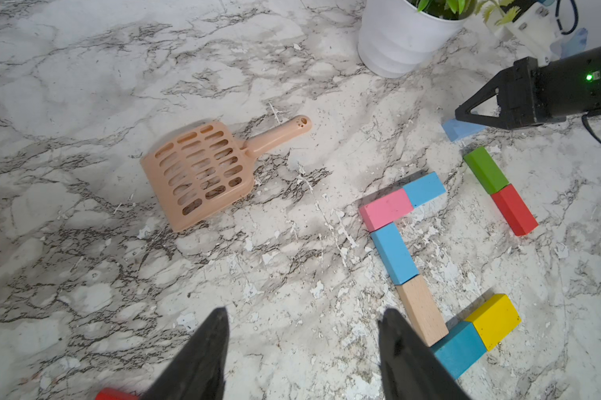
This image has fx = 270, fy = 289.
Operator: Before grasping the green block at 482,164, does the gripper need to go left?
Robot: No.
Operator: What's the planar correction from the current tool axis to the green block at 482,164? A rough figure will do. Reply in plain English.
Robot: In the tool frame, pointing the fingers straight at the green block at 482,164 calls for a shift of 0.25 m to the right and 0.07 m down.
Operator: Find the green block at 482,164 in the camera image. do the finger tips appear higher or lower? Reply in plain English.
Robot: In the camera image, the finger tips appear lower than the green block at 482,164.
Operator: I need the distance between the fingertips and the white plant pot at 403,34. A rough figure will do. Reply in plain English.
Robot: From the fingertips, the distance to the white plant pot comes to 0.33 m.
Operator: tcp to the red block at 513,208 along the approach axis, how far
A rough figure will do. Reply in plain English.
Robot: In the gripper's forward direction, the gap from the tips to the red block at 513,208 measures 0.23 m.
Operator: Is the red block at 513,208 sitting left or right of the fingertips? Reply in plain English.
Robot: To grasp the red block at 513,208, the jaws have to slide right.
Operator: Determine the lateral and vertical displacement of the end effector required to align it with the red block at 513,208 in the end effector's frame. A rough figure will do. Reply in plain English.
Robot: To center the red block at 513,208 on the tool axis, the gripper moves 0.28 m to the right and 0.12 m down.
